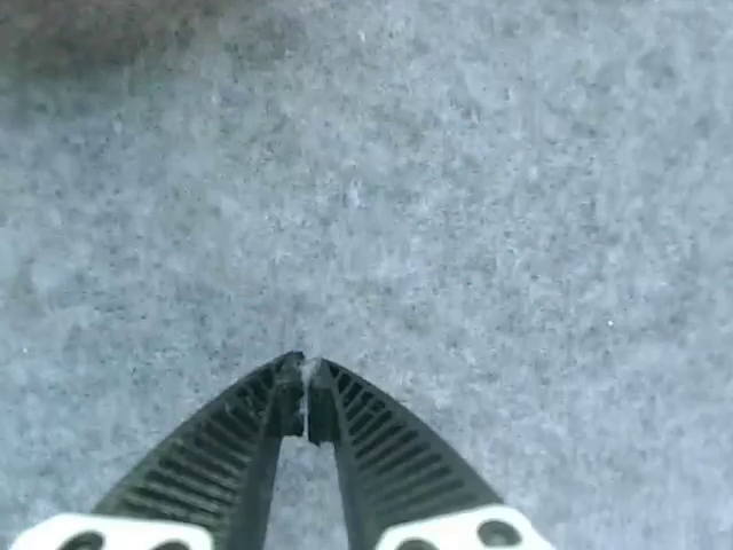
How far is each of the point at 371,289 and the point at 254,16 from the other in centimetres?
8.8

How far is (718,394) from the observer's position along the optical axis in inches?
5.26

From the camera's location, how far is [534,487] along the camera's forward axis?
13.2 cm

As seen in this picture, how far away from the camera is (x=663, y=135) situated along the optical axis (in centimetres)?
14.5

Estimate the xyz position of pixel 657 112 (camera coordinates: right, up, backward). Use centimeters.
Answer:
(8.4, 4.3, -14.6)

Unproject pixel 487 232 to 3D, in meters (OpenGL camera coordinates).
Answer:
(0.035, 0.010, -0.142)

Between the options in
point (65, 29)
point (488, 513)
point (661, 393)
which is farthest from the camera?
point (65, 29)

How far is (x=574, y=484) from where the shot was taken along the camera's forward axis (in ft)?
0.432

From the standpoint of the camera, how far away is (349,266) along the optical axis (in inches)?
5.60

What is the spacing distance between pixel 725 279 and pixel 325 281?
0.349ft

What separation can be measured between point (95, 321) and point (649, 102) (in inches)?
6.50

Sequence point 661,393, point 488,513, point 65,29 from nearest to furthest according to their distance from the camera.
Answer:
point 488,513, point 661,393, point 65,29

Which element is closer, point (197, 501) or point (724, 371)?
point (197, 501)

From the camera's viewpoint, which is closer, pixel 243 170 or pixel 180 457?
pixel 180 457

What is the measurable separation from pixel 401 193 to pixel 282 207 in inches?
1.32

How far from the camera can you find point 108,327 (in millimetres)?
142

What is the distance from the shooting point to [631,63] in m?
0.148

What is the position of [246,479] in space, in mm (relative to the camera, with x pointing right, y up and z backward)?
(-19, -36, -88)

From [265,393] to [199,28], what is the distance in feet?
0.361

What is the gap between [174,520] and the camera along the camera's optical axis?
78 millimetres

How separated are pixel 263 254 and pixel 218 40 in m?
0.066

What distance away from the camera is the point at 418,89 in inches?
5.85
